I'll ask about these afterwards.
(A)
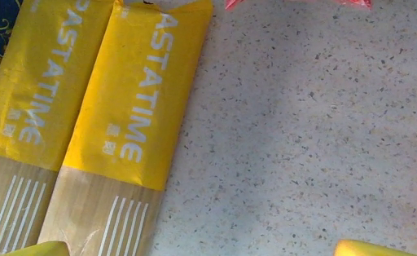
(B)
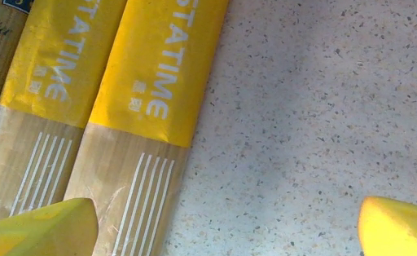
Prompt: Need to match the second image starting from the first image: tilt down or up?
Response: Down.

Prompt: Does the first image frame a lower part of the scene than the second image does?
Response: No.

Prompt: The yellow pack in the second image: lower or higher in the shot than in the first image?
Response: Higher.

